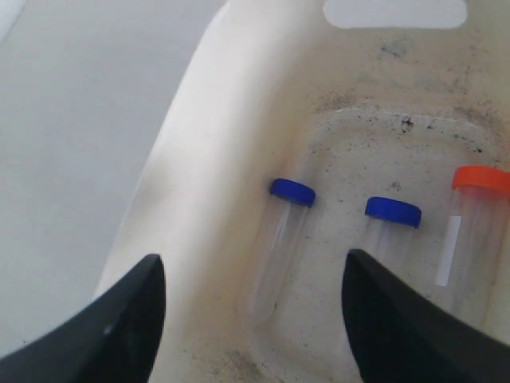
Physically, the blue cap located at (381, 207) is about 3.4 centimetres in length.
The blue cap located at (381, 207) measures 1.3 centimetres across.
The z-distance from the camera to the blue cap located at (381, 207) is 25.5 centimetres.
